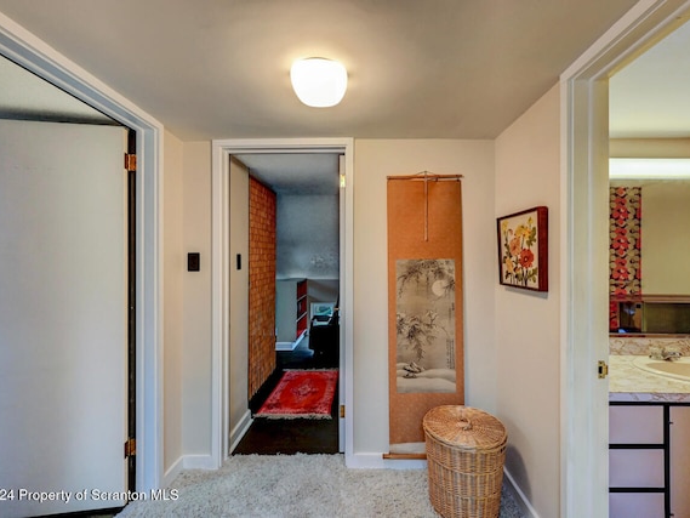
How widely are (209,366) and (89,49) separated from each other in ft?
5.82

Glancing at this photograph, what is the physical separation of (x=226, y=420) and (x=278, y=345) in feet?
9.53

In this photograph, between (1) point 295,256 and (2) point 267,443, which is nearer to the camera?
(2) point 267,443

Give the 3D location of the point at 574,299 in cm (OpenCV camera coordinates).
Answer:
(97, 17, 130)

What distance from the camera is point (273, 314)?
152 inches

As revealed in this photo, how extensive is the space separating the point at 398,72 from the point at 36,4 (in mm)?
1212

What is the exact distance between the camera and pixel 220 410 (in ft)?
7.10

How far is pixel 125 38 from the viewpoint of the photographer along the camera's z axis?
1.16 meters

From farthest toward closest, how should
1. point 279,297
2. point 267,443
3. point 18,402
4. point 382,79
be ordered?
1. point 279,297
2. point 267,443
3. point 18,402
4. point 382,79

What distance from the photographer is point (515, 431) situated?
1792 millimetres

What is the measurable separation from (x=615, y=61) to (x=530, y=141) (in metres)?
0.53

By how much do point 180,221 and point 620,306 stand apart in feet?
9.57

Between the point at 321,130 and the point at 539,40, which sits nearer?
the point at 539,40

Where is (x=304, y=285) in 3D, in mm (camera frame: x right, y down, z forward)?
(-672, 459, 5498)

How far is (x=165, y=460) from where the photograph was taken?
1972 mm

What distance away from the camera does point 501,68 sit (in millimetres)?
1283

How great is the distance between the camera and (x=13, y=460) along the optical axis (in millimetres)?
1701

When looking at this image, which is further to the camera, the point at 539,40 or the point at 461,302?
the point at 461,302

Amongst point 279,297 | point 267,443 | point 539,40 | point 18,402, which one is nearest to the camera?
point 539,40

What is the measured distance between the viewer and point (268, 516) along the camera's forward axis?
5.68 feet

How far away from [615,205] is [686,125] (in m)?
0.54

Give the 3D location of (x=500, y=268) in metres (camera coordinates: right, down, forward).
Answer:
(0.99, 0.06, 1.98)

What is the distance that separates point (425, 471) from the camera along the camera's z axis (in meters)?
2.05
